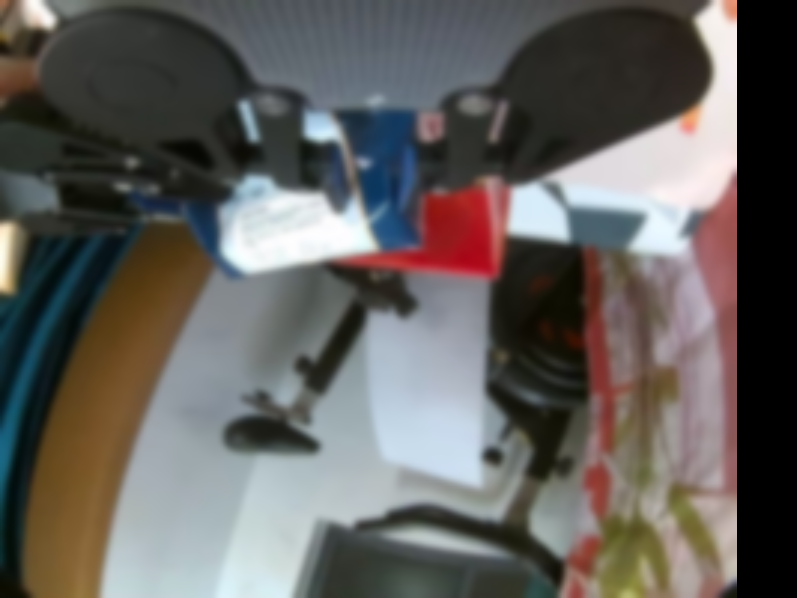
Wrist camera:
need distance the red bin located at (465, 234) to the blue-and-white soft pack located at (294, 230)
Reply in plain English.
In the real scene, the red bin located at (465, 234) and the blue-and-white soft pack located at (294, 230) are separated by 7.7 inches, point to point.
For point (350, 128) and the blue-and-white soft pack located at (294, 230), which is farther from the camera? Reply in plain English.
Between point (350, 128) and the blue-and-white soft pack located at (294, 230), the greater distance from the camera belongs to the blue-and-white soft pack located at (294, 230).
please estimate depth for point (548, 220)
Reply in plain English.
From the viewpoint of this photo, point (548, 220) is 15.0 inches away.
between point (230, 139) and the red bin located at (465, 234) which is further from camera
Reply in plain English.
Of point (230, 139) and the red bin located at (465, 234), the camera is farther from the red bin located at (465, 234).
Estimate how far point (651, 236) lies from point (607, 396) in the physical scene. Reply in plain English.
As the crow flies, point (607, 396) to point (651, 236) is 12.7 inches.
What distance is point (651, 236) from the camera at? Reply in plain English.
Along the camera's viewing axis, point (651, 236) is 13.1 inches out.
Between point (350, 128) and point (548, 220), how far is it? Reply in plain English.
Straight-line distance, point (548, 220) to point (350, 128): 12.9 inches.
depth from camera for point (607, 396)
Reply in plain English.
The distance from the camera to point (607, 396) comes out to 19.7 inches.
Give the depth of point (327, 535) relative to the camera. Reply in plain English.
The image puts point (327, 535) at a depth of 36.3 inches.
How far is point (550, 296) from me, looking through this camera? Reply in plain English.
Measured from the camera, point (550, 296) is 32.0 inches away.
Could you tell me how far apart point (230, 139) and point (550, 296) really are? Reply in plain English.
The estimated distance from point (550, 296) to point (230, 139) is 35.0 inches.
